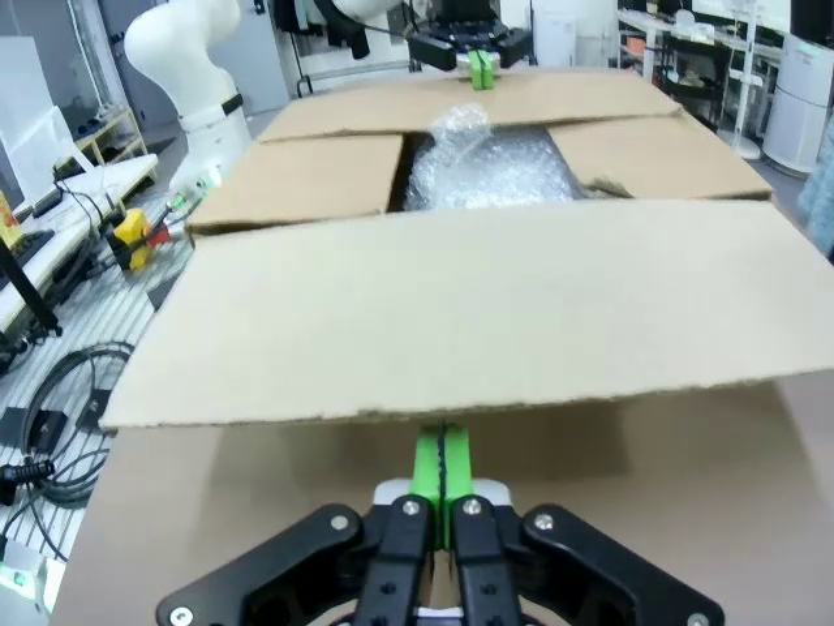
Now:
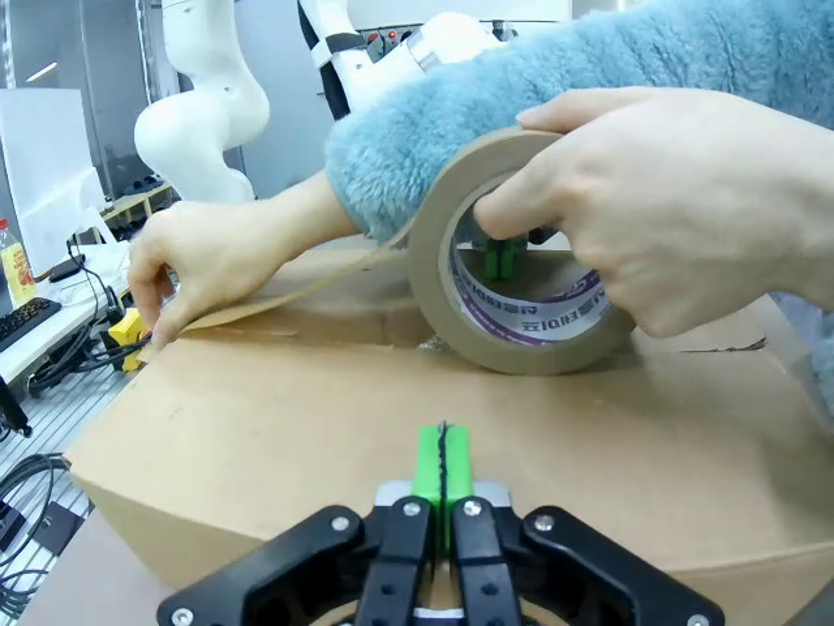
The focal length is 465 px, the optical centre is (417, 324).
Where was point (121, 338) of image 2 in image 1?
[128, 236]
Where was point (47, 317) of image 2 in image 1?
[43, 245]
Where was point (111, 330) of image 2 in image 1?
[116, 231]
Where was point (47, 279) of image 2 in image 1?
[31, 216]
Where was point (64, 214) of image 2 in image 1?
[45, 145]
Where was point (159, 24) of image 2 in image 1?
out of view
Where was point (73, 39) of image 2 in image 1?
out of view
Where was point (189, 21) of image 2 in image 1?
out of view
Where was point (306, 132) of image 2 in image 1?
[241, 46]
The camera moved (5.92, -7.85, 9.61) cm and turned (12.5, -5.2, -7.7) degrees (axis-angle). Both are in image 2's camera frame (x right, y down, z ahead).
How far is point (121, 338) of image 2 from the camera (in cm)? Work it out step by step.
Same point in image 1: (128, 236)
Lens distortion: too large to triangulate
Depth by eye ≈ 63.7 cm
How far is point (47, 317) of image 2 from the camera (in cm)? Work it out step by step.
Same point in image 1: (43, 245)
Lens distortion: too large to triangulate
Depth by eye ≈ 71.9 cm
